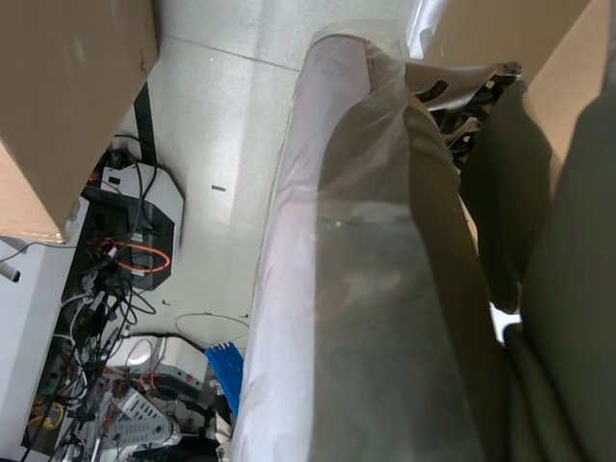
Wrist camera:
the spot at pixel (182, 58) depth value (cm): 76
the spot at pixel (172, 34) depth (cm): 72
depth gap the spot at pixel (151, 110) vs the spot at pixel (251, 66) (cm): 13
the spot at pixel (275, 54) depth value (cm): 73
